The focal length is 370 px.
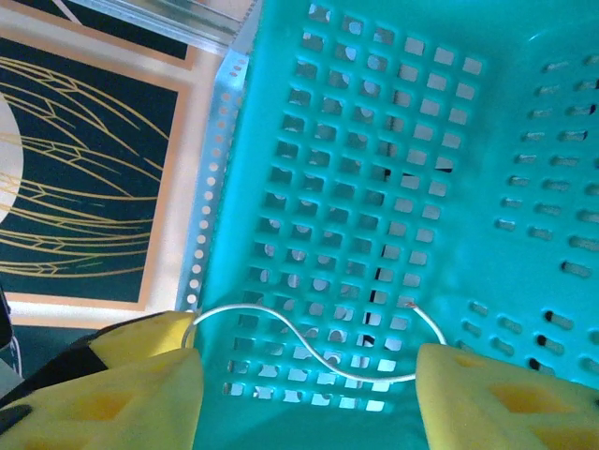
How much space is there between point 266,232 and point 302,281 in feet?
0.09

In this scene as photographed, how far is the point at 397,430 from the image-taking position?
0.17 meters

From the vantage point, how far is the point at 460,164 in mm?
167

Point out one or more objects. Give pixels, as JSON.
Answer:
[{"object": "whitish cable", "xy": [315, 352]}]

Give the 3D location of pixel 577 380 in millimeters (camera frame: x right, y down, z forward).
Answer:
(90, 49, 118)

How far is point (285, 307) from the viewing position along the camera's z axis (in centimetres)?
16.4

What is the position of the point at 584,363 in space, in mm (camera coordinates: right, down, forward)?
(92, 43, 119)

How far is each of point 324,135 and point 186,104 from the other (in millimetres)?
425

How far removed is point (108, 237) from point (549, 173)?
0.52 meters

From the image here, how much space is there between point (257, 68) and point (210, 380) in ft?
0.42

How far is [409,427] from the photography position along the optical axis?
17.0cm

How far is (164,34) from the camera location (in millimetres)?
494

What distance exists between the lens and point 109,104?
1.592ft

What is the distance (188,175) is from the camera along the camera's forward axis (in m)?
0.54

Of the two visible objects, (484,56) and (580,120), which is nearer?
(580,120)

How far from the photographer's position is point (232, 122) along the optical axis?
382mm

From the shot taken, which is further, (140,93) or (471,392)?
(140,93)

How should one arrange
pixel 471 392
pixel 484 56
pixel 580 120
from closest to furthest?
pixel 471 392, pixel 580 120, pixel 484 56
